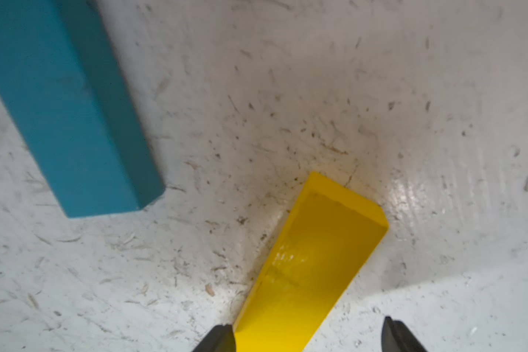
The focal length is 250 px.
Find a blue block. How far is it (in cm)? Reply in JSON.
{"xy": [31, 25], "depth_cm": 6.6}
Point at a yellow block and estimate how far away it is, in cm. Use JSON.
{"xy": [336, 225], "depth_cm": 8.4}
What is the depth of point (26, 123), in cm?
7.6
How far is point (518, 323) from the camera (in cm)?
11.2
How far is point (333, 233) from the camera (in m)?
0.09
